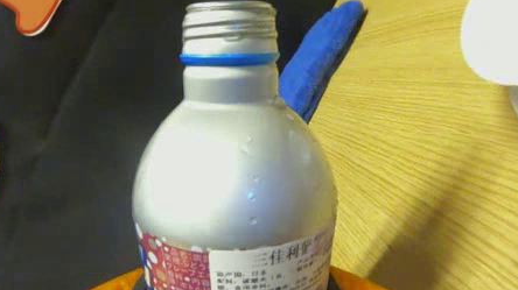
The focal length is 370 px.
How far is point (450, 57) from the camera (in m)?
0.23
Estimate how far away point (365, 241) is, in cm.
22.0
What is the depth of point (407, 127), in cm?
24.6
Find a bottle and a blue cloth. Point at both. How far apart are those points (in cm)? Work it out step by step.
Bottle: pixel (236, 193), depth ≈ 8.7 cm
Blue cloth: pixel (314, 63), depth ≈ 44.1 cm
Offset in the image plane ≈ 14.2 cm
Depth offset = 44.1 - 8.7 = 35.4 cm
Distance = √(offset in the image plane² + depth offset²) = √(14.2² + 35.4²) = 38.1 cm
